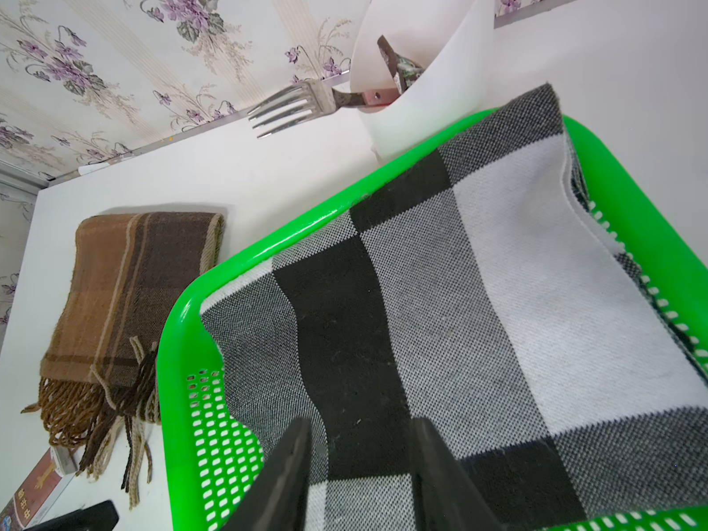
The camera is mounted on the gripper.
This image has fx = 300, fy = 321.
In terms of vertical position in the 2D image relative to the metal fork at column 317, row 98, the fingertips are further down.
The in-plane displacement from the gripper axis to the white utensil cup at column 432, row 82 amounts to 0.049 meters to the right and 0.100 meters up.
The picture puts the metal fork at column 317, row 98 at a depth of 0.214 meters.
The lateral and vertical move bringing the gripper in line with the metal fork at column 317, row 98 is 0.027 meters to the left and 0.092 meters up.
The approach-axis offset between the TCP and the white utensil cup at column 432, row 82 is 0.157 meters.
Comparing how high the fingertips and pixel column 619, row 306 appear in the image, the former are lower.
